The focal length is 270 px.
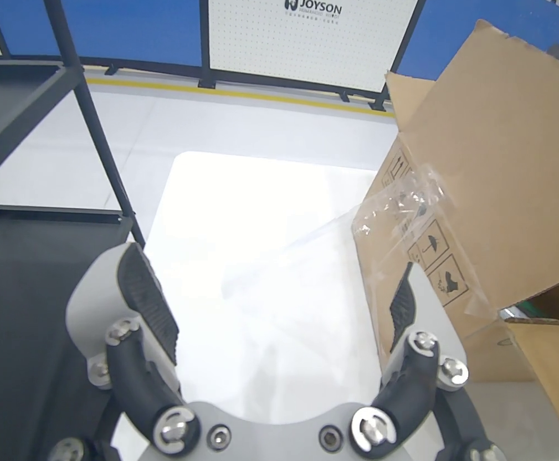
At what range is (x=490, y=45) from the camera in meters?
0.22

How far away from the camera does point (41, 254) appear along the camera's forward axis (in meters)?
0.57

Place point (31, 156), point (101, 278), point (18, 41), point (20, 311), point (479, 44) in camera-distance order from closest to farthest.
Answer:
point (101, 278) → point (479, 44) → point (20, 311) → point (31, 156) → point (18, 41)

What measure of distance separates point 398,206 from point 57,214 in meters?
0.76

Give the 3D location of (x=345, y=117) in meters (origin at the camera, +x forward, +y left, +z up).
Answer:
(2.229, -0.542, 0.919)

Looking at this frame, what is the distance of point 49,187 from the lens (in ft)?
4.03

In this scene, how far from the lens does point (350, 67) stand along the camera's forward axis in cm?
221.7

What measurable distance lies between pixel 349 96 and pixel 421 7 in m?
0.78

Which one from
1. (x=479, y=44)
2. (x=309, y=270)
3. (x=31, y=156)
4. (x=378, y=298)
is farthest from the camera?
(x=31, y=156)

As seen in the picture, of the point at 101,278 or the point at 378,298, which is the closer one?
the point at 101,278

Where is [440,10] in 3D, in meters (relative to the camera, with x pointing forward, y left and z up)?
(1.932, -1.172, 1.619)

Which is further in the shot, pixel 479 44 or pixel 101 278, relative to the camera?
pixel 479 44

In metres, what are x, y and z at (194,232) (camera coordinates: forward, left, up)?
(0.372, 0.119, -0.003)

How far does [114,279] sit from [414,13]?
2.66 metres

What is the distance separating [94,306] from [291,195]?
401 millimetres

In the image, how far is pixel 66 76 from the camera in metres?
0.40

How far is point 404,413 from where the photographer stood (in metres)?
0.06

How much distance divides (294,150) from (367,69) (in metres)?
1.10

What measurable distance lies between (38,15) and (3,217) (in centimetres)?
201.7

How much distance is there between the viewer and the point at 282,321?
0.30 metres

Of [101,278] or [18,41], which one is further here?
[18,41]

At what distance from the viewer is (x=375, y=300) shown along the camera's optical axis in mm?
320

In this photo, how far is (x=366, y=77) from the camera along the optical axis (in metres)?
2.29
